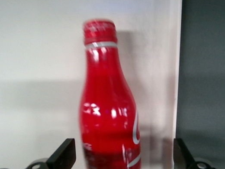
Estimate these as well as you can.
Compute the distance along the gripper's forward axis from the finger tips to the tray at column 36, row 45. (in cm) 5.0 centimetres
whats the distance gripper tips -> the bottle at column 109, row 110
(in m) 0.040 metres
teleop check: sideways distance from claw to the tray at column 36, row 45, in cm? left 10.4 centimetres
